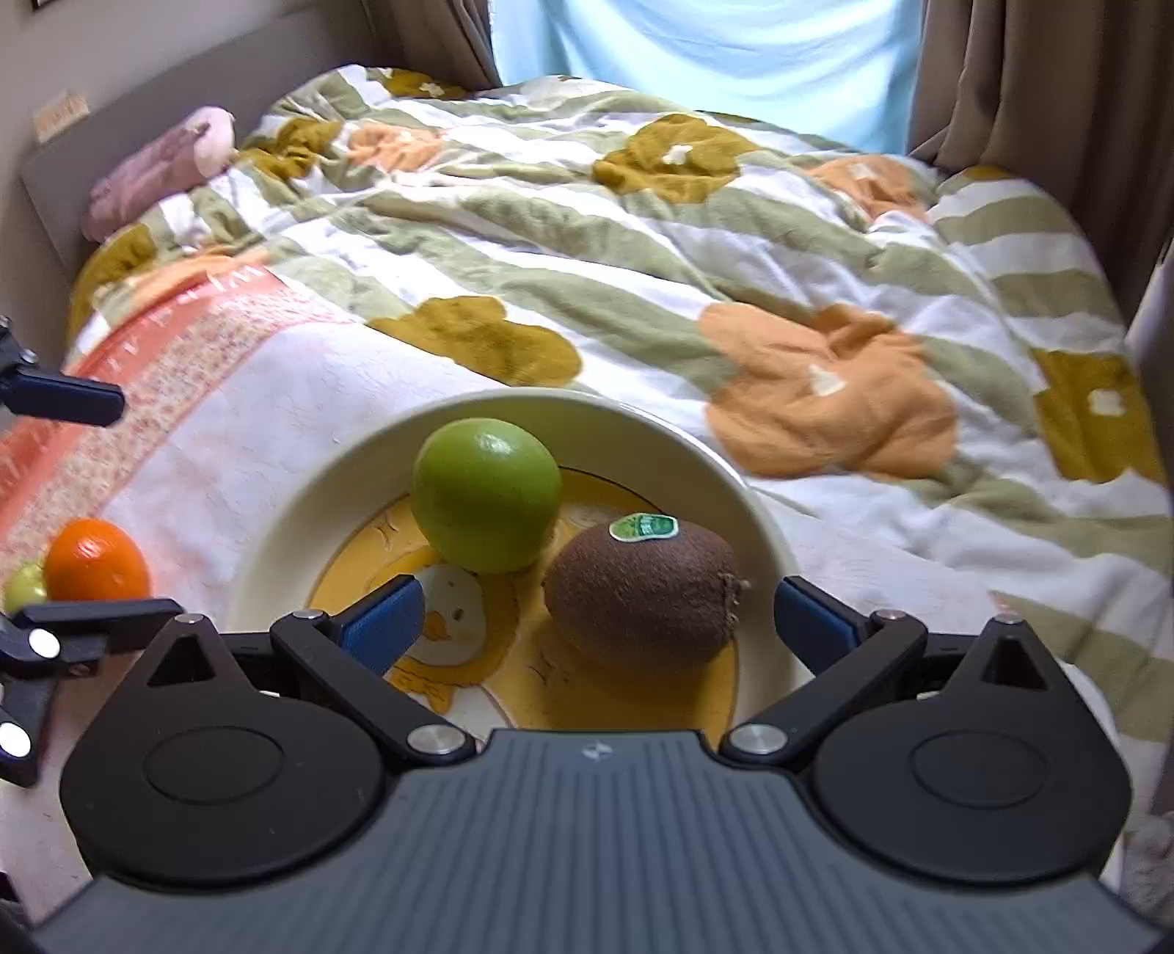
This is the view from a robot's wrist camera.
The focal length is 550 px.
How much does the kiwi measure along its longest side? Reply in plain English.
Measured end to end, the kiwi is approximately 5.9 centimeters.

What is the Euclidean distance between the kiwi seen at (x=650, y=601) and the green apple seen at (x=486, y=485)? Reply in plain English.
A string stretched from the kiwi seen at (x=650, y=601) to the green apple seen at (x=486, y=485) would measure 6.3 centimeters.

